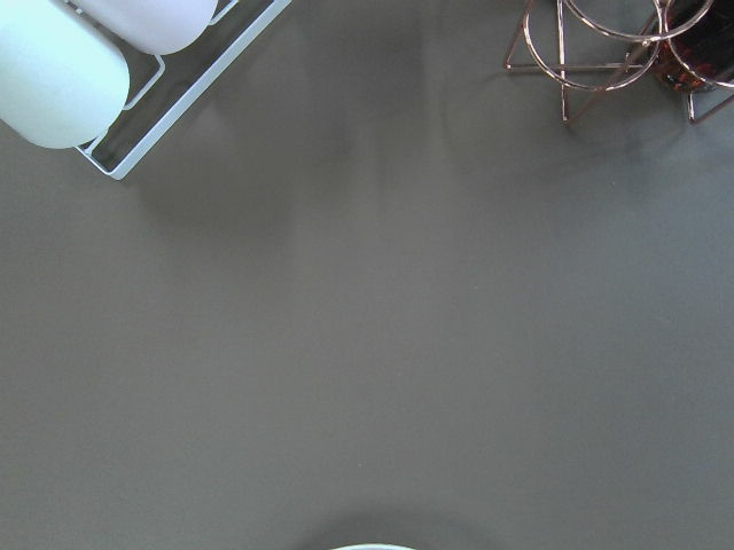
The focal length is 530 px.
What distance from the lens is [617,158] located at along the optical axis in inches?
14.78

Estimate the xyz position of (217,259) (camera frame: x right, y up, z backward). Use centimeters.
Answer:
(-10.6, 1.3, -37.6)

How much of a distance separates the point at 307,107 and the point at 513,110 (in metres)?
0.147

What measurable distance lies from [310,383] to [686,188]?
0.969ft

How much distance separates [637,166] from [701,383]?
155 mm

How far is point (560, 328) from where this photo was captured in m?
0.366

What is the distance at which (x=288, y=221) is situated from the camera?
0.377 meters

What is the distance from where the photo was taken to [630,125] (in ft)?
1.239

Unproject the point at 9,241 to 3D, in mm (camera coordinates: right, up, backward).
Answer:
(-256, 27, -381)

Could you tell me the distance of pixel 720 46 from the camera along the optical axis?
329 millimetres

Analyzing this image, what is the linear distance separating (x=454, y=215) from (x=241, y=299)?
16.0 cm

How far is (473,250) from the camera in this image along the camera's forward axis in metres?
0.372

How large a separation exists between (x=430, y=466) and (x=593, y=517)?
0.369 feet

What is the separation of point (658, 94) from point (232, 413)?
0.375 metres

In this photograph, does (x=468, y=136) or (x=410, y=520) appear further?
(x=468, y=136)

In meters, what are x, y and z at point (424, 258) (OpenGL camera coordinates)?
(0.040, 0.014, -0.372)

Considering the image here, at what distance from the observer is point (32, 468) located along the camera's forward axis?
0.366 metres

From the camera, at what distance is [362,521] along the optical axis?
1.172ft

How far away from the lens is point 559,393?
362 millimetres
